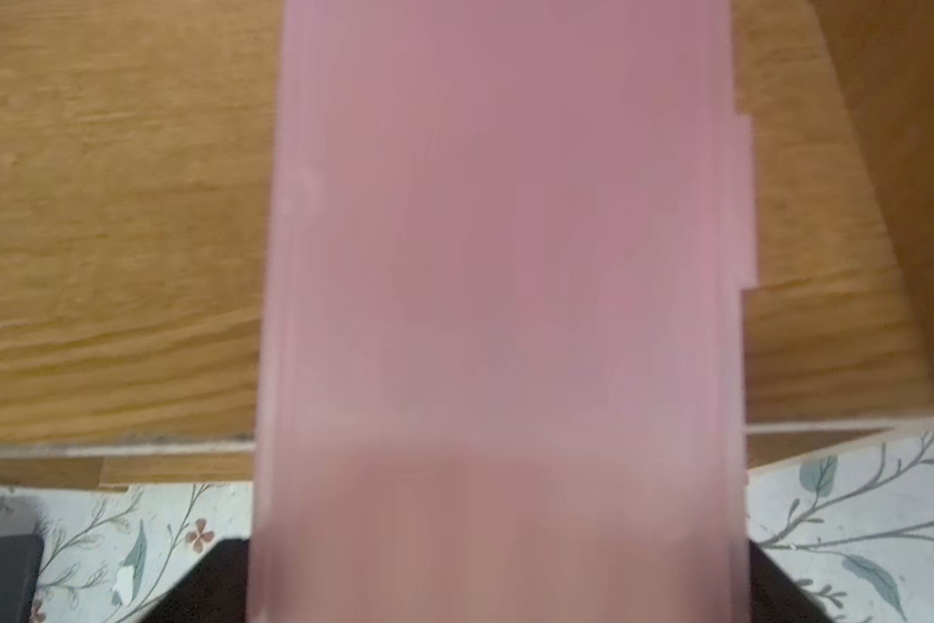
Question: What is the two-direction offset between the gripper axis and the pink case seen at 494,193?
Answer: You'd move 0.001 m right and 0.057 m up.

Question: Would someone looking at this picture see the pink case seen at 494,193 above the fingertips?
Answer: Yes.

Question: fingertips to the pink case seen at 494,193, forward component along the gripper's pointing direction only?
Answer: Looks like 0.020 m.

